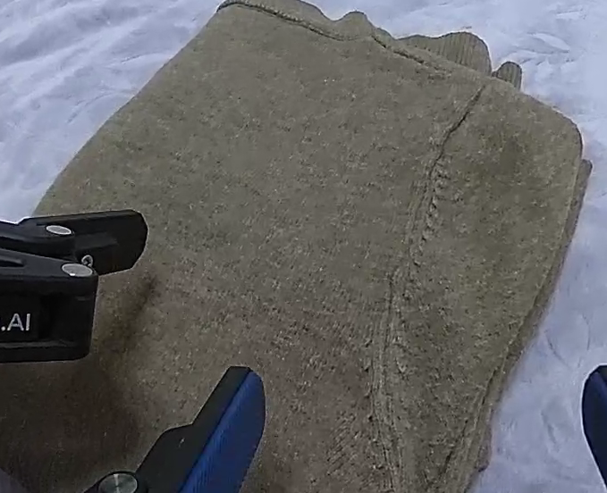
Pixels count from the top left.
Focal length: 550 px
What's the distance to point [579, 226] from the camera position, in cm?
It's about 22.8cm away.
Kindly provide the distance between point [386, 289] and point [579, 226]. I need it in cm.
approx 11.0cm
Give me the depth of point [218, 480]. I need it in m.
0.090m.
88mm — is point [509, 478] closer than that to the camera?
No.
